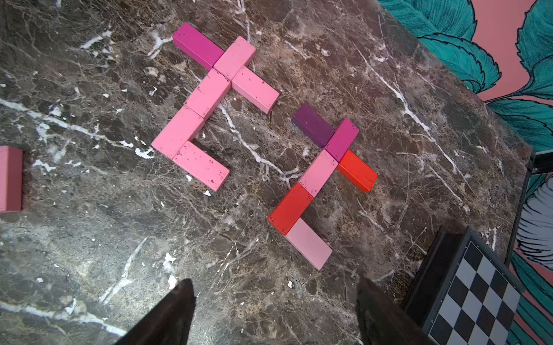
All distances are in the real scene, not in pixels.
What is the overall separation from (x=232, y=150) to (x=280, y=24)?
8.21 inches

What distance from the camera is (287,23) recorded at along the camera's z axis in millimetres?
311

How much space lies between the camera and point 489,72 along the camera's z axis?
38.7 centimetres

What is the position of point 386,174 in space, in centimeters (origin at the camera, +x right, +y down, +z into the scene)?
(17.9, -0.4, 31.0)

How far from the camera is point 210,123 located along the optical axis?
0.256m

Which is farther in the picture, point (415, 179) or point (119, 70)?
point (415, 179)

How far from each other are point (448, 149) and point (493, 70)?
0.194m

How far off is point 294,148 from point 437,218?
0.264 m

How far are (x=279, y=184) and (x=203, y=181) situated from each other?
0.321ft

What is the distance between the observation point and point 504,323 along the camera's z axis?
0.272 m

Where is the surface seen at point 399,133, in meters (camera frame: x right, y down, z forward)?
(0.213, -0.069, 0.330)

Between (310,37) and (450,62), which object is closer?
(310,37)

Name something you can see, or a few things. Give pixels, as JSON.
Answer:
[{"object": "pink block", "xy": [10, 179]}]

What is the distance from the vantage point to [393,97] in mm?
340

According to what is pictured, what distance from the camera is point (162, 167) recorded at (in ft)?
0.769

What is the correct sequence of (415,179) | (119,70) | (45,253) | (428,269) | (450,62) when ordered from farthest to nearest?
(450,62), (415,179), (428,269), (119,70), (45,253)

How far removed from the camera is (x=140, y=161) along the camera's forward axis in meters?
0.230

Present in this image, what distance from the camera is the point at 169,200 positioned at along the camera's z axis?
0.756 feet
